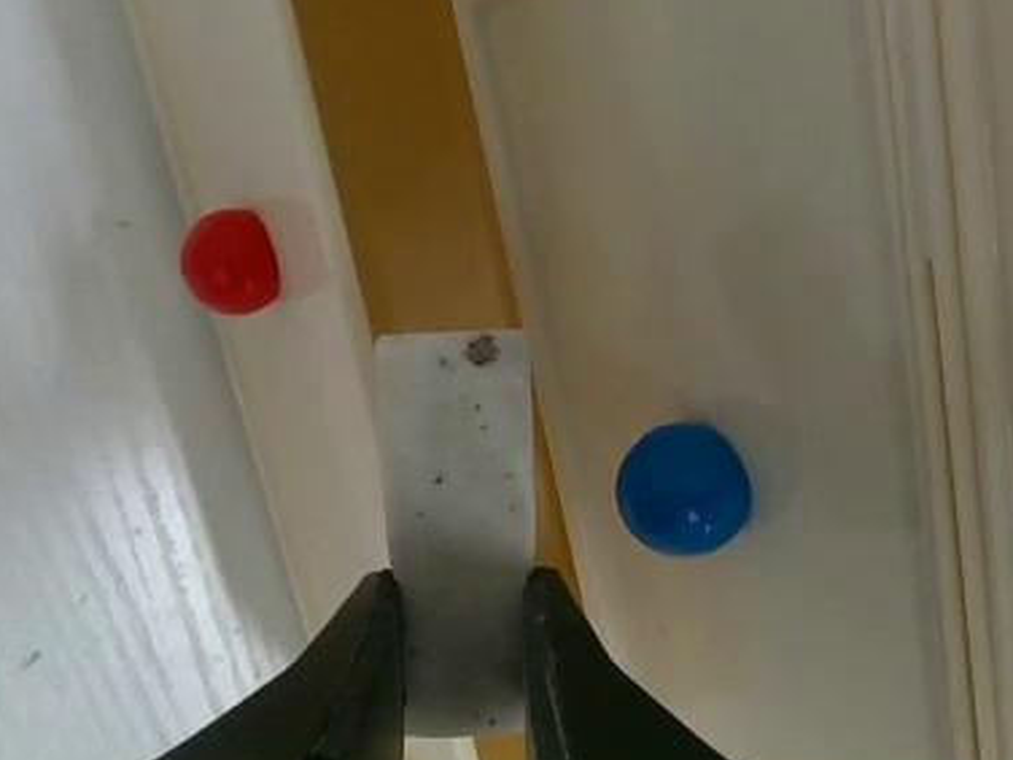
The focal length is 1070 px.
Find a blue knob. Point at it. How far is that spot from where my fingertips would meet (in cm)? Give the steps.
Where the fingertips would meet: pixel (469, 592), depth: about 14.9 cm
Blue knob: pixel (682, 489), depth: about 14.7 cm
Ahead = object depth - fingertip depth = 14.7 - 14.9 = -0.2 cm
Right of the fingertips: about 3.0 cm
Down from the fingertips: about -1.4 cm
Distance = sqrt(ahead^2 + right^2 + down^2) = sqrt((-0.2)^2 + 3.0^2 + (-1.4)^2) = 3.3 cm
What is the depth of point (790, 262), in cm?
12.6
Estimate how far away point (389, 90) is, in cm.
16.0
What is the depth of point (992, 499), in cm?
11.3
